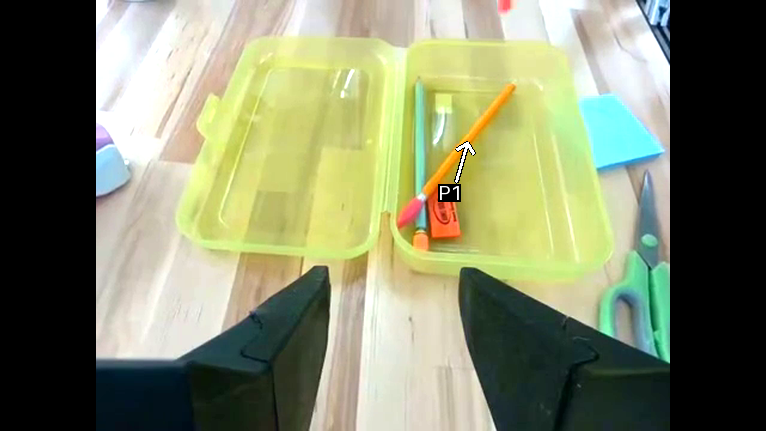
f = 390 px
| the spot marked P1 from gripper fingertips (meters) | 0.233 |
